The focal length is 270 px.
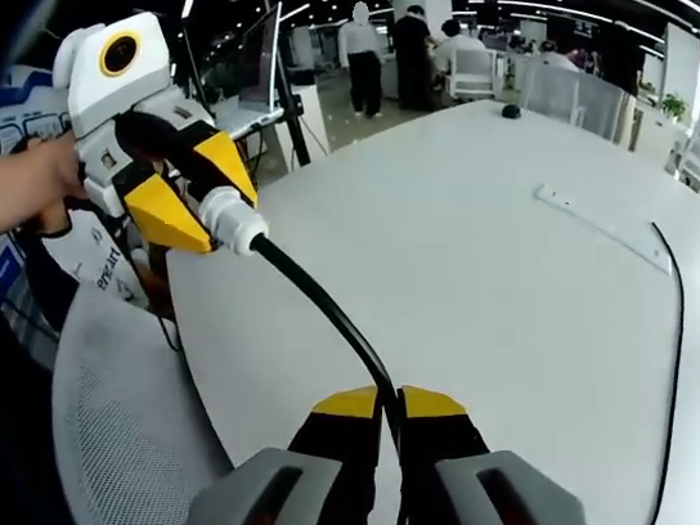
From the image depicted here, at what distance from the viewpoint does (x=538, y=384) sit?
0.189m

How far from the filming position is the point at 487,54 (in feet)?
5.516

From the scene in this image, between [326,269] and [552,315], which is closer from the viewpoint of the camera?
[552,315]

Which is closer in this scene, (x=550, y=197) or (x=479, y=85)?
(x=550, y=197)

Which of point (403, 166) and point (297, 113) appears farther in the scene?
point (297, 113)

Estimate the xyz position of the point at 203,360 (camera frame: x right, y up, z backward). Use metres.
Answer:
(-0.181, -0.119, -0.285)

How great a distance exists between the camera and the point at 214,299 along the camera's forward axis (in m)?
0.354

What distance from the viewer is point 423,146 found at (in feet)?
1.853

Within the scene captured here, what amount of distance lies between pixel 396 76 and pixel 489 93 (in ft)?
4.605

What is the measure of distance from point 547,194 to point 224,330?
540 millimetres

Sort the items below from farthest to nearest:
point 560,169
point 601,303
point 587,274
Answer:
point 560,169 → point 587,274 → point 601,303

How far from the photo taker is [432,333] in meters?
0.257

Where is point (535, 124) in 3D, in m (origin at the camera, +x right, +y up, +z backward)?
(0.563, 0.432, -0.618)

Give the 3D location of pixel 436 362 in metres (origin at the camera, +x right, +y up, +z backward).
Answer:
(0.080, -0.095, -0.235)

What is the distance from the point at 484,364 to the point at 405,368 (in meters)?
0.075

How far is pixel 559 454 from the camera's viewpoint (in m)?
0.135

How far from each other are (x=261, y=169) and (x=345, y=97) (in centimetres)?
257.4

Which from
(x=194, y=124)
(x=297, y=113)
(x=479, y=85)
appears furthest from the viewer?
(x=479, y=85)

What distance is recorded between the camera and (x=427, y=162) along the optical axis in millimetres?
506

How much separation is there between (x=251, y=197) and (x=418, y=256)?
255 millimetres

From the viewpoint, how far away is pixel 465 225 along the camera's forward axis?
35.6 centimetres

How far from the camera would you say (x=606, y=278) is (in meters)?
0.235

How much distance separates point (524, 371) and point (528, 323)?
0.055 m
